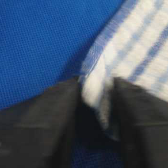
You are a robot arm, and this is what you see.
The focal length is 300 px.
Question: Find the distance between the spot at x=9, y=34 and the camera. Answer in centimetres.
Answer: 14.3cm

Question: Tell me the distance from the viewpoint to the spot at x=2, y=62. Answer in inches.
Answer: 5.5in

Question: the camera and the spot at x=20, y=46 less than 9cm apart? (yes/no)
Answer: No

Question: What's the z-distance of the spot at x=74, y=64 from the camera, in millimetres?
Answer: 144mm

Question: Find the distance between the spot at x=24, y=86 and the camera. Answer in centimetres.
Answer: 13.6cm

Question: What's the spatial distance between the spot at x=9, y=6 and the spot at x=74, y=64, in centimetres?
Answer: 4.2cm

